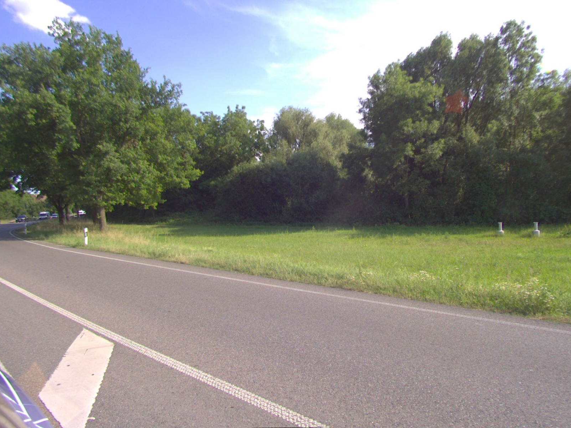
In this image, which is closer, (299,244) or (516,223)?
(299,244)

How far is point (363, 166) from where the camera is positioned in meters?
36.4

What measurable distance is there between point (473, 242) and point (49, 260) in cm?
2052

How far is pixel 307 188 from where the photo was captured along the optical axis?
1645 inches

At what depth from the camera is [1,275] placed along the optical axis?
952 cm

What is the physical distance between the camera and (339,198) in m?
39.6

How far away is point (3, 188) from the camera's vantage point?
3949 centimetres

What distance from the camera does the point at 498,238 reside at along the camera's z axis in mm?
21543

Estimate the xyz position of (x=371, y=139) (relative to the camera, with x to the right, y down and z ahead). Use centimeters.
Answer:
(874, -735, 3575)

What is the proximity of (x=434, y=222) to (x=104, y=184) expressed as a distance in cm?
2873

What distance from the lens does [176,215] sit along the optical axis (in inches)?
2150

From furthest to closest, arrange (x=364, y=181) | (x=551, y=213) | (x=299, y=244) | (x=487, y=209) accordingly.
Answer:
(x=364, y=181) → (x=487, y=209) → (x=551, y=213) → (x=299, y=244)

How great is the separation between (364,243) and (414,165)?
56.1 ft

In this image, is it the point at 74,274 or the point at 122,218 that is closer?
the point at 74,274

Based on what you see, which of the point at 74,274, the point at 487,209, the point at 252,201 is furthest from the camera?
the point at 252,201

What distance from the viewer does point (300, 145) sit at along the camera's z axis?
53295 millimetres

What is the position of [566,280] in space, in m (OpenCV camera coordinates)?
(7.43, 1.70, 9.22)

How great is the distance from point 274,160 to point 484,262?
3133 cm

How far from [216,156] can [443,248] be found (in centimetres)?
4590

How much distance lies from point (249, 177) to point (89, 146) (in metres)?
20.7

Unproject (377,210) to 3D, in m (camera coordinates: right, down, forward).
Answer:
(9.31, -0.37, 35.79)

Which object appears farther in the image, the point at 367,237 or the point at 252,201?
the point at 252,201

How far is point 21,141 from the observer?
92.6 feet
